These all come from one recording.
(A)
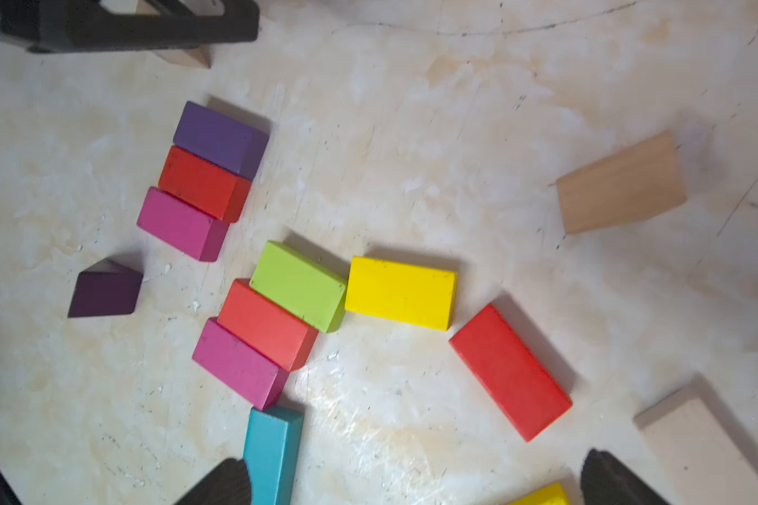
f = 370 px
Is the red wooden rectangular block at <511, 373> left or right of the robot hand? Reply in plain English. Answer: The red wooden rectangular block at <511, 373> lies to the gripper's right.
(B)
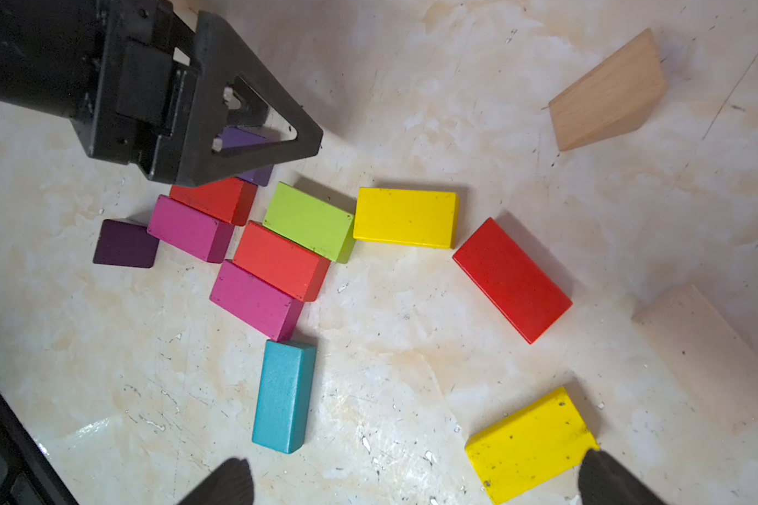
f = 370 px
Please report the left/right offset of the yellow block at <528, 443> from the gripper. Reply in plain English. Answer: In the left-right direction, the yellow block at <528, 443> is displaced from the claw by 5.8 cm to the right.
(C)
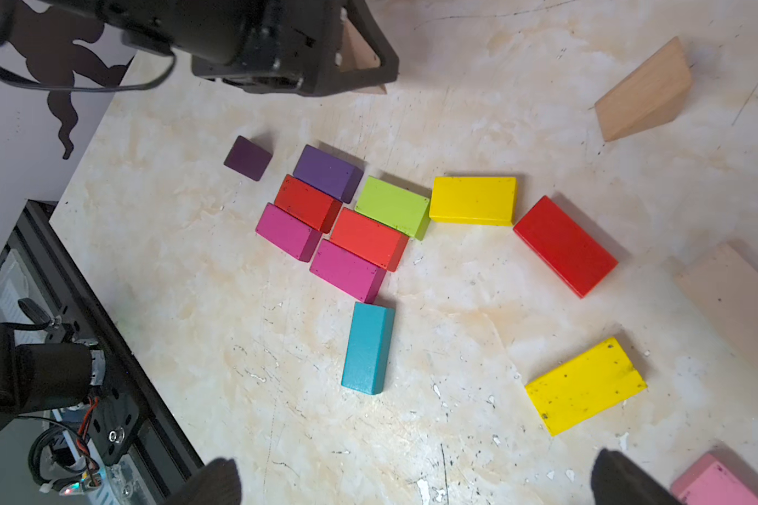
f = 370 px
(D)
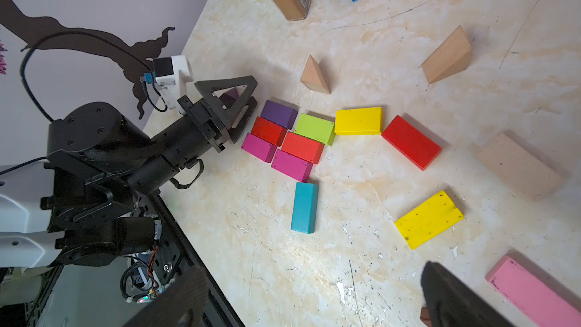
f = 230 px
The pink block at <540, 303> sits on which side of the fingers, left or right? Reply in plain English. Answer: Relative to the gripper, the pink block at <540, 303> is on the right.
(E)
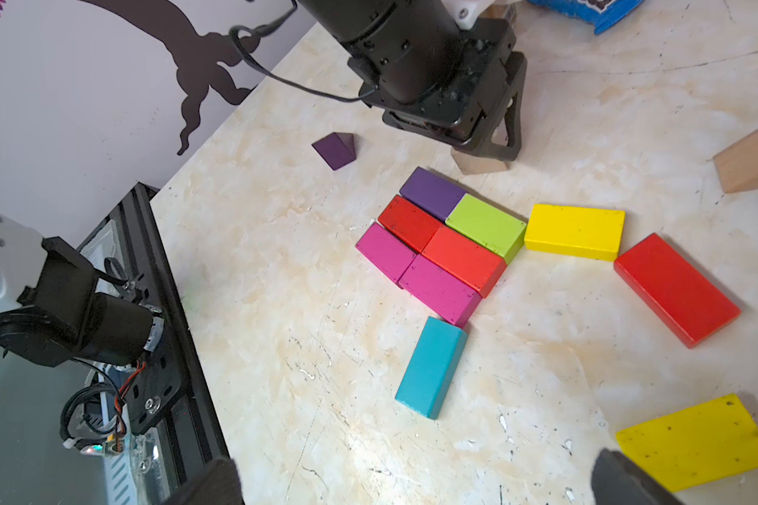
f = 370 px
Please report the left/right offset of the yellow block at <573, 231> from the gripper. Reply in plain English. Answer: Measured left/right from the fingertips, the yellow block at <573, 231> sits 10.9 cm to the right.
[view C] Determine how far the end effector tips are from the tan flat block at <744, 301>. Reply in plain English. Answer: The tan flat block at <744, 301> is located 20.6 cm from the end effector's fingertips.
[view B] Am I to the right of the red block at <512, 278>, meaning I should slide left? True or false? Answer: false
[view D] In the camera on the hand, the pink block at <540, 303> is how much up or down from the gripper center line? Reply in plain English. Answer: In the wrist view, the vertical jog that puts the tool tip in line with the pink block at <540, 303> is 10.2 cm down.
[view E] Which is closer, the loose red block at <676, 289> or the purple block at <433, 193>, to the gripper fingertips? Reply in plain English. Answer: Of the loose red block at <676, 289> and the purple block at <433, 193>, the one with less distance to the fingertips is the loose red block.
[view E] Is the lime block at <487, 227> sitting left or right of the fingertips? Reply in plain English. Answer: Measured against the claw, the lime block at <487, 227> lies right.
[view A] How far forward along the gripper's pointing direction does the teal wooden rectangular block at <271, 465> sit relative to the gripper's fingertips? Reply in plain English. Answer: Projected onto the approach axis, the distance from the fingertips to the teal wooden rectangular block at <271, 465> comes to 8.4 cm.
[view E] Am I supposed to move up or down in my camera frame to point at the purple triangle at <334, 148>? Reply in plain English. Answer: To point straight at the purple triangle at <334, 148>, the robot's hand shifts in its camera picture up.
